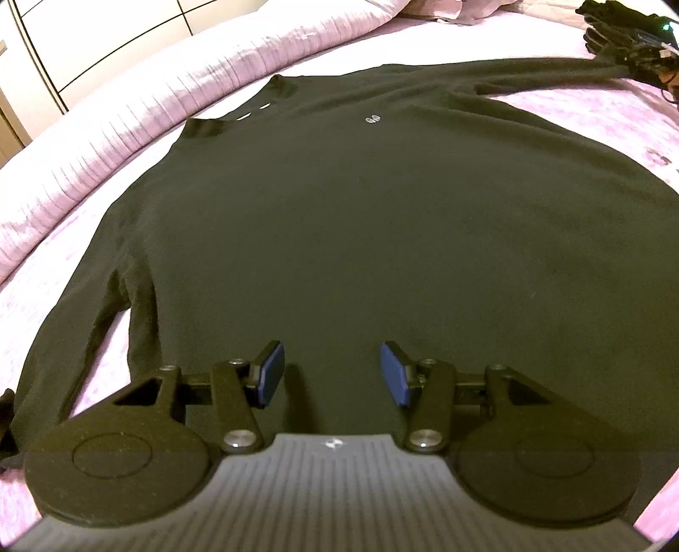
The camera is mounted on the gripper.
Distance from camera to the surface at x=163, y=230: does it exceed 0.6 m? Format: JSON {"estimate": false}
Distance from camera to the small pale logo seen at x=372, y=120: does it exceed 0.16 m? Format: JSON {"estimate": true}
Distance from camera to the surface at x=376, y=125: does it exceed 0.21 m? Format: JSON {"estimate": true}
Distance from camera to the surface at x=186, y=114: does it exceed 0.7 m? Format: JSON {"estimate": false}
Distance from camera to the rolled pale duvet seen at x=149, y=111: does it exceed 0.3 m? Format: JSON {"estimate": true}
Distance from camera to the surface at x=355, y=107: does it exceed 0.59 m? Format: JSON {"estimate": false}
